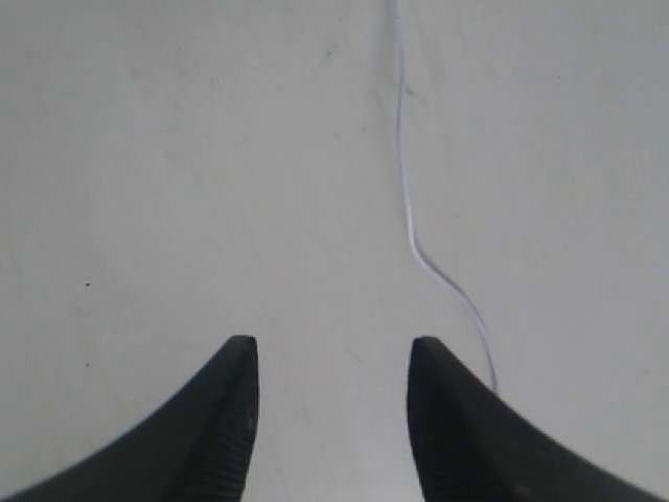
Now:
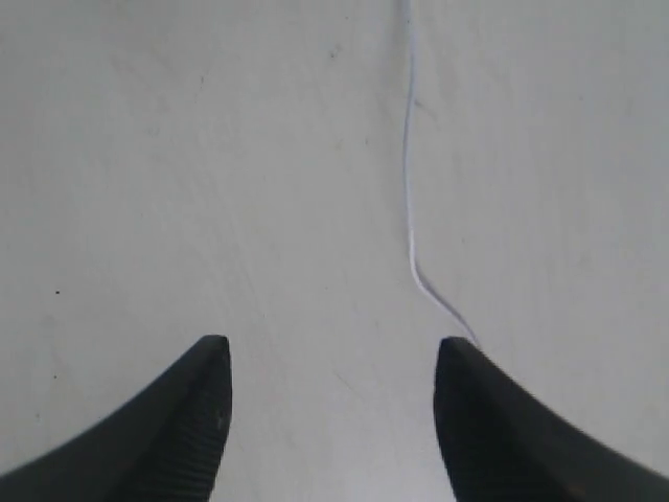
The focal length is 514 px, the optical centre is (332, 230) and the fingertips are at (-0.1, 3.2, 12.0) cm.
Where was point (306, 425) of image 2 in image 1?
[322, 404]
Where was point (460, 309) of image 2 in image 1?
[460, 282]
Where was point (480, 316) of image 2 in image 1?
[480, 291]
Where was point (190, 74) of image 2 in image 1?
[197, 75]
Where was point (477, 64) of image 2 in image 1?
[462, 53]
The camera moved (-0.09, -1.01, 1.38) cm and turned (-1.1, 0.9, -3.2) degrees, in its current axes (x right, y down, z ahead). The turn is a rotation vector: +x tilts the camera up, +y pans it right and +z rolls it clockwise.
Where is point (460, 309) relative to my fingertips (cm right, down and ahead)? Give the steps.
In image 1: (460, 282)
Lens distortion: small
With the camera's turn undone = (460, 282) rotated by (1.1, -0.9, 3.2) degrees = (448, 279)
Disparity in y = 279 - 309 = -30 px
Pixels from centre = 279 - 230 = 49 px
Depth = (focal length * move down - pixels from centre * move ahead) / disparity = (514 * (-1.01) - 49 * 1.38) / (-30) = (-519.14 - 67.62) / (-30) = -586.76 / (-30) = 19.6 cm
Right of the camera = (x - centre x) * depth / focal length = (460 - 332) * 19.6 / 514 = 4.9 cm
Down from the camera = (y - centre y) * depth / focal length = (309 - 230) * 19.6 / 514 = 3.0 cm
From the fingertips = (right, down, depth) - fingertips = (4.9, 3.0, 19.6) - (-0.1, 3.2, 12.0) = (5.0, -0.2, 7.6) cm
Between the fingers? no
